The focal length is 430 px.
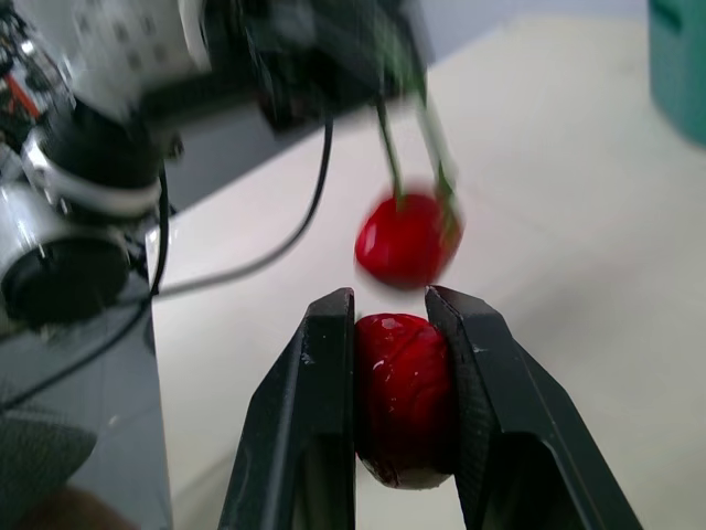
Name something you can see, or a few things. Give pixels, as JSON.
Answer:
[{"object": "hanging cherry", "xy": [406, 240]}]

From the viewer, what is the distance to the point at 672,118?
400mm

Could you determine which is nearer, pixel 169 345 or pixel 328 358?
pixel 328 358

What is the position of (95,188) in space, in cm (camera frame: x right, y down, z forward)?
(-13.7, -4.1, 22.6)

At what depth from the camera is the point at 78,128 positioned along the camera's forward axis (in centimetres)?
21.1

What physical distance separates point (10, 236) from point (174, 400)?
22.0 centimetres

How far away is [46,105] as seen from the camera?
0.21 metres

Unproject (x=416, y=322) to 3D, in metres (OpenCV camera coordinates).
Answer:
(0.011, 0.011, 0.081)

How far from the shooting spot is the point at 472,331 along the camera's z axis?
70 millimetres

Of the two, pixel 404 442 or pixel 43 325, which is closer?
pixel 404 442

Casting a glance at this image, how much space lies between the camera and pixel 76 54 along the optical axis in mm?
191

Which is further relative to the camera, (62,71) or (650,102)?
(650,102)

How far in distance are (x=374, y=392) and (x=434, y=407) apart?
1.0 centimetres

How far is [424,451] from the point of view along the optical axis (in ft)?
0.23

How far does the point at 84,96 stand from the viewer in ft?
0.66

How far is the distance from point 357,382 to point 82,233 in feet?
0.74

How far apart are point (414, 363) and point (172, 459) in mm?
349

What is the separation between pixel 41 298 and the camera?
24.0 centimetres
